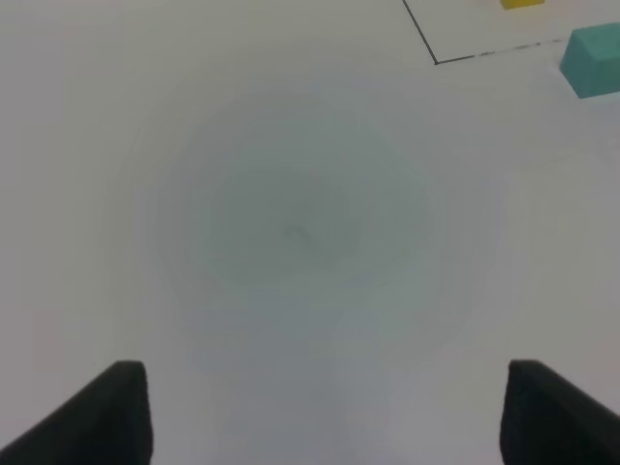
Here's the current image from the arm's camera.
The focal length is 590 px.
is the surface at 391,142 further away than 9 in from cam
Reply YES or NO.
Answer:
YES
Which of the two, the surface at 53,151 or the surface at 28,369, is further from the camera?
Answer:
the surface at 53,151
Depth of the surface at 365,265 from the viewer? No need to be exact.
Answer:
roughly 16 in
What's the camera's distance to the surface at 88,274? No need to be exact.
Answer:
roughly 16 in
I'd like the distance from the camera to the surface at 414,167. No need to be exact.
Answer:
roughly 18 in
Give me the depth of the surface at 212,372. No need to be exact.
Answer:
roughly 14 in
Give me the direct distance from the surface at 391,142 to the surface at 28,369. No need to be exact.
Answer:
roughly 12 in
